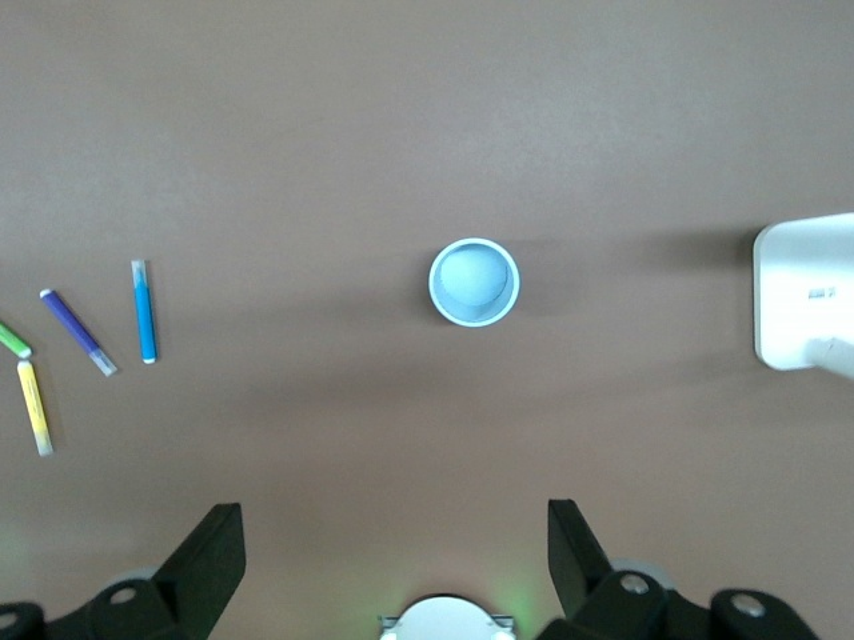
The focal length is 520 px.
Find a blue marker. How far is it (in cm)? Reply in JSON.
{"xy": [51, 299], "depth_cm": 65.2}
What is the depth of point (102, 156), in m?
0.617
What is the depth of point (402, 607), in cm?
72.7
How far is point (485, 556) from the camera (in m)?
0.698
